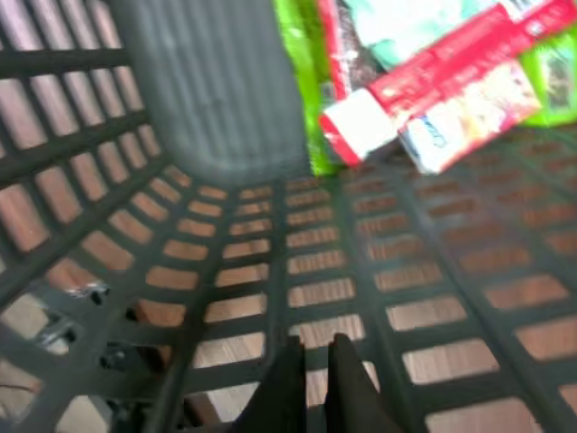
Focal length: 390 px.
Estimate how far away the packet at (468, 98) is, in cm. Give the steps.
Physical size ~ 5.9 cm
Endpoints: (434, 43), (492, 136)
Size in pixels = sqrt((492 - 434)**2 + (136 - 43)**2) = 110 px
Depth = focal length * physical size / size in pixels = 390 * 5.9 / 110 = 20.9 cm
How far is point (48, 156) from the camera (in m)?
0.162
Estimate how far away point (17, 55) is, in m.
0.158
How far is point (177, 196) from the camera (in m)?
0.237
